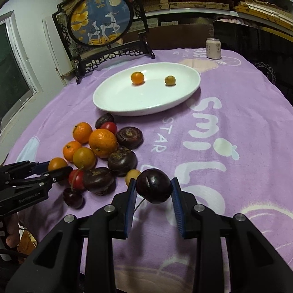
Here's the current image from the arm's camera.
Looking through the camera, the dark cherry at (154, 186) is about 110 millimetres away.
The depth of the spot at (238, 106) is 221 millimetres.
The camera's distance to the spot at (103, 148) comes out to 191 millimetres.
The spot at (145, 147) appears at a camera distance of 208 millimetres.
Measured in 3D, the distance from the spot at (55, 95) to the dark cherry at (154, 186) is 1623 millimetres.
